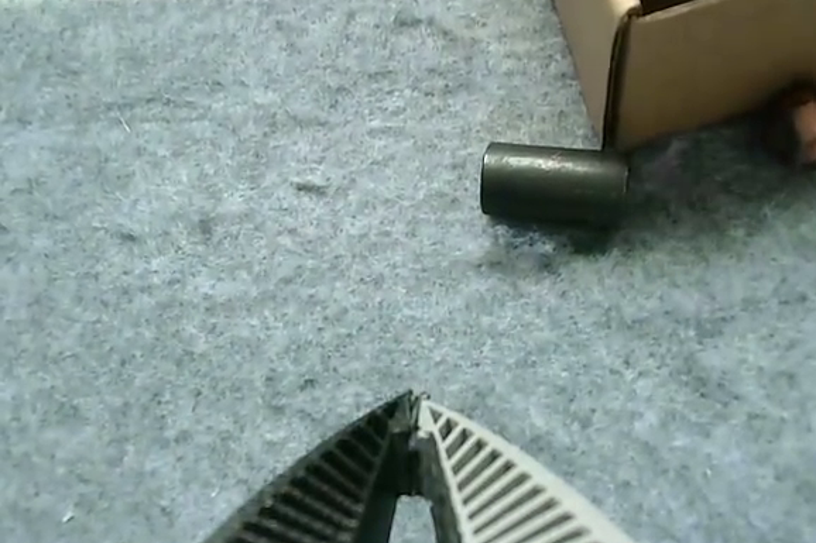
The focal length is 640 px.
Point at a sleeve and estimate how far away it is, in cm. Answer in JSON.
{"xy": [552, 184], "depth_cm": 14.9}
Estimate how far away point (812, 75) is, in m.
0.145
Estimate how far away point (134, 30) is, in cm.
20.4
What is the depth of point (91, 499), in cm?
16.7
